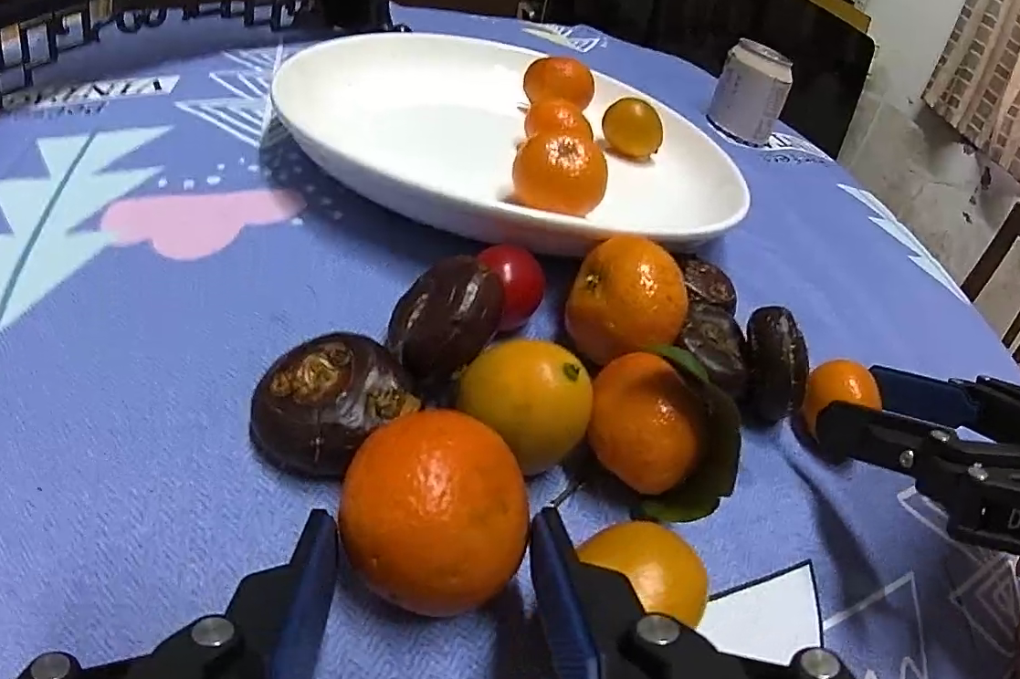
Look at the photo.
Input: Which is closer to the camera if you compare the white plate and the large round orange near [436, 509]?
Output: the large round orange
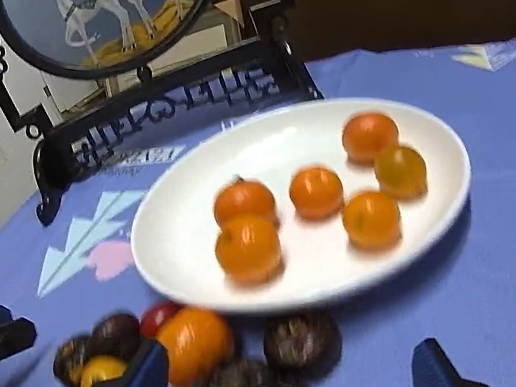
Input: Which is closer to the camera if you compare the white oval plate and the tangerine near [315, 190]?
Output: the tangerine
